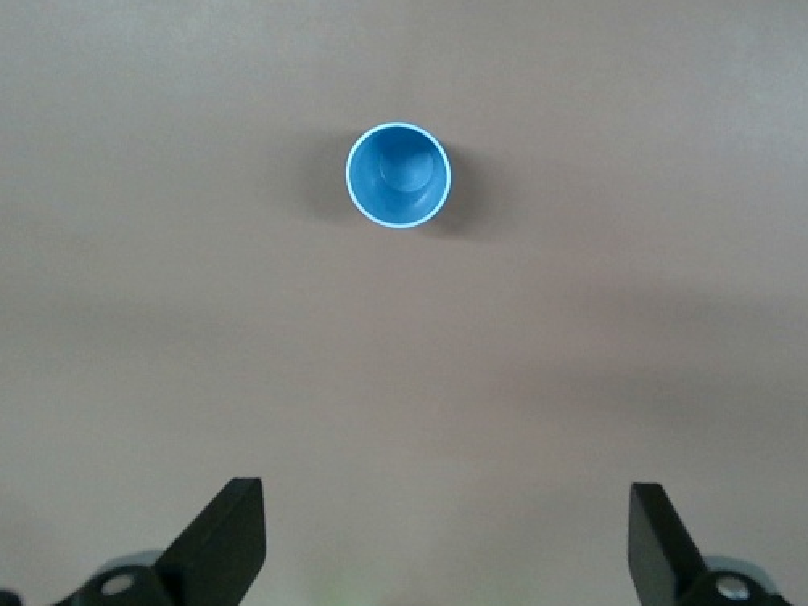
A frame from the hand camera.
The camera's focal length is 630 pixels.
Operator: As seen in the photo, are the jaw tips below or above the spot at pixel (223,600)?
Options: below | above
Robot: above
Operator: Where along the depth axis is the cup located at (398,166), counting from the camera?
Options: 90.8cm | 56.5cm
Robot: 56.5cm
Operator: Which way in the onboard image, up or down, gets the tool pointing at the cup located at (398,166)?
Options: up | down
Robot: up
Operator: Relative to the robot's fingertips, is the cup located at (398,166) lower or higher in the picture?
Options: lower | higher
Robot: higher
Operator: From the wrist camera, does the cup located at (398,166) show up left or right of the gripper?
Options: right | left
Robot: left
